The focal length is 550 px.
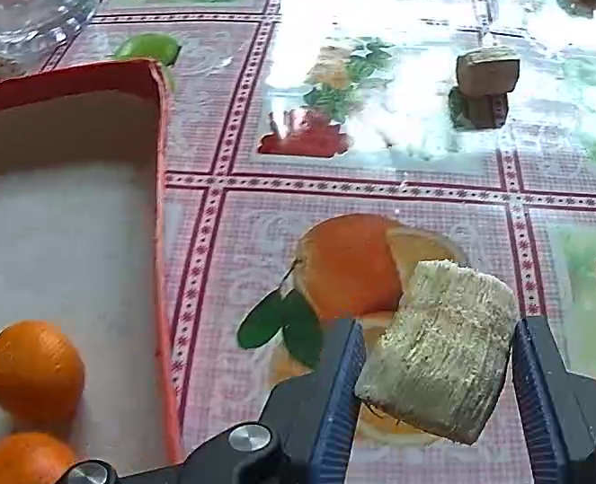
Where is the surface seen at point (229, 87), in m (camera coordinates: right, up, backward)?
(-0.036, 0.075, -0.266)

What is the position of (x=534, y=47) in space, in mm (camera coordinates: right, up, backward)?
(129, 109, -274)

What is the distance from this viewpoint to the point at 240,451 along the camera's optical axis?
0.269ft

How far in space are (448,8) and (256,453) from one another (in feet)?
0.943

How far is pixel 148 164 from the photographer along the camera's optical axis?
234 millimetres

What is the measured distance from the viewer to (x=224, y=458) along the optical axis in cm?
8.1

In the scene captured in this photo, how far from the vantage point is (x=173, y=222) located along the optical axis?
0.726ft

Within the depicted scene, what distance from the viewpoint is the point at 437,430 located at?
102 mm

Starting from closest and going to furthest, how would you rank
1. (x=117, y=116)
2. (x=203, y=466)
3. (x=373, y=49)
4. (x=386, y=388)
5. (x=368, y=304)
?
(x=203, y=466) < (x=386, y=388) < (x=368, y=304) < (x=117, y=116) < (x=373, y=49)

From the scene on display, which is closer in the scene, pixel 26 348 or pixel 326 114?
pixel 26 348

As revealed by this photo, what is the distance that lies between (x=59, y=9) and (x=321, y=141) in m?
0.190

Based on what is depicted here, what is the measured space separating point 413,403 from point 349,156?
149 mm

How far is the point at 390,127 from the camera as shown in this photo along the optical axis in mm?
244

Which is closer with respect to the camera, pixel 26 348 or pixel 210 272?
pixel 26 348

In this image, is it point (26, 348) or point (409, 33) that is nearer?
point (26, 348)

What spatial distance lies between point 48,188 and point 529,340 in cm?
20.9

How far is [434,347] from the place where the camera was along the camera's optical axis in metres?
0.106

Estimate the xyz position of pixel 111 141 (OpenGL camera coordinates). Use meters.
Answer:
(-0.086, 0.043, -0.241)

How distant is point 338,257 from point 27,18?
23.7 cm

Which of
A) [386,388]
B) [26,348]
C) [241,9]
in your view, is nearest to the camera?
[386,388]

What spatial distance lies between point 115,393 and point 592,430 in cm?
15.2

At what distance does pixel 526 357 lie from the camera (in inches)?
3.87

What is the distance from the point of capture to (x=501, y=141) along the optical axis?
0.773 feet
